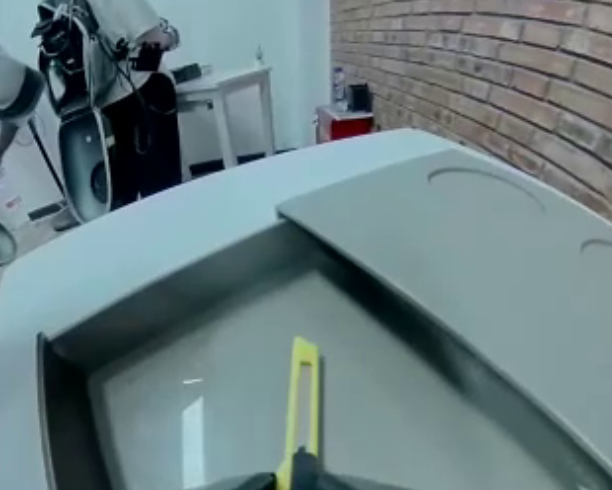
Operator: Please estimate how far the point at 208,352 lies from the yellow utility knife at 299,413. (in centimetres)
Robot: About 5.8 centimetres apart.
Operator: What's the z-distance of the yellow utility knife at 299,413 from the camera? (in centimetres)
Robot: Approximately 10.6 centimetres.
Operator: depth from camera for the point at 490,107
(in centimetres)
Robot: Estimated at 72.0 centimetres.
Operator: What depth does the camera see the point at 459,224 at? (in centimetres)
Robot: 14.6 centimetres.
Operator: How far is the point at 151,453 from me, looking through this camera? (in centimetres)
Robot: Approximately 9.6 centimetres.
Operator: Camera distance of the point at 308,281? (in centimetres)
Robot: Maybe 17.2 centimetres.
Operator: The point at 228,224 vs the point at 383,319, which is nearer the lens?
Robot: The point at 383,319 sits closer.
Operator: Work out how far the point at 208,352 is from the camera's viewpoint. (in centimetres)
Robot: Its depth is about 13.7 centimetres.
